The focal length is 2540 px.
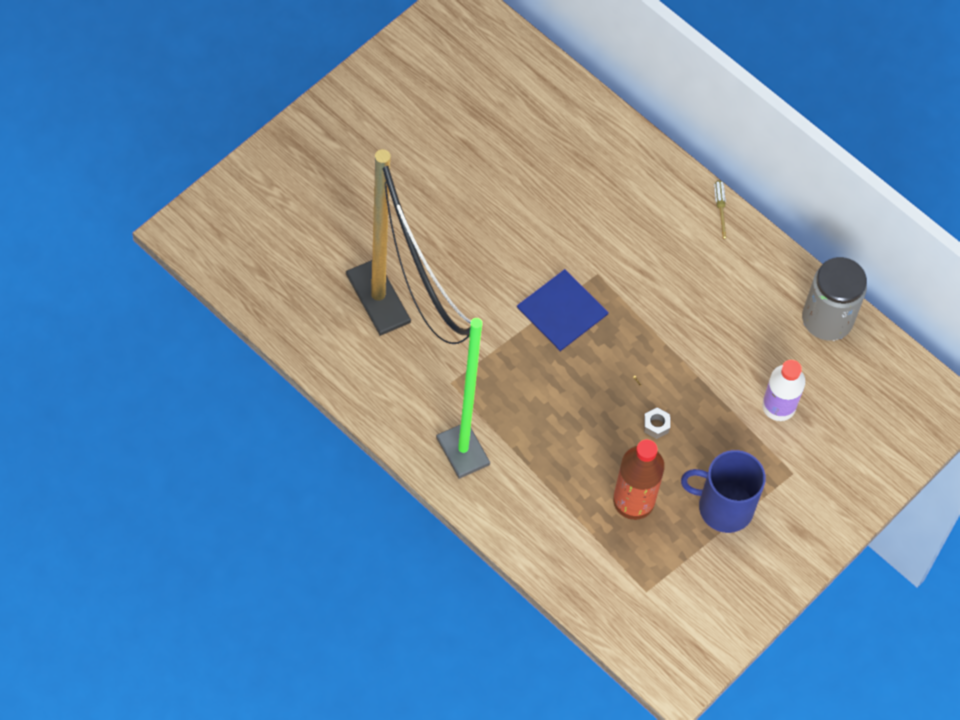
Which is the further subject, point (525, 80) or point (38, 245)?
point (38, 245)

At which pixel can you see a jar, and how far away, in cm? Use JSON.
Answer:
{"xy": [834, 298], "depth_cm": 396.0}

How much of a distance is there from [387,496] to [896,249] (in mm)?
1212

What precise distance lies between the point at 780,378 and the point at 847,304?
0.552ft

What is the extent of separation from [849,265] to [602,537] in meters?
0.581

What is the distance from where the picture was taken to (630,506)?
3876mm

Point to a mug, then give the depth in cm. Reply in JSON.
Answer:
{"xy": [729, 490], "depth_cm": 394.3}

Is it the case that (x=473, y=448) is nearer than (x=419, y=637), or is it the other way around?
(x=473, y=448)

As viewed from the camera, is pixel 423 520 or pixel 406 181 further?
pixel 423 520

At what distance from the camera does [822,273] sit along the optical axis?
3.977 meters

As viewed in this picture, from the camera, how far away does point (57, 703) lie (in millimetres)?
4579

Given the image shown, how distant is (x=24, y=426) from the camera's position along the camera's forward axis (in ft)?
15.836

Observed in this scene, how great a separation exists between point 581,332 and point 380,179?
0.503 m

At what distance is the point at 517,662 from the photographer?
4.660 m

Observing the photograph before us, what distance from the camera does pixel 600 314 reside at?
13.358ft

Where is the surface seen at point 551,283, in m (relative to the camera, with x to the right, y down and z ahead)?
(0.115, -0.123, 4.093)

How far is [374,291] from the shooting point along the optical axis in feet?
13.221

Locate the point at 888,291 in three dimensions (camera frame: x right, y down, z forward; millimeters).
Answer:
(665, -111, 4138)

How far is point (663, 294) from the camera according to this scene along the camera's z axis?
4102 mm
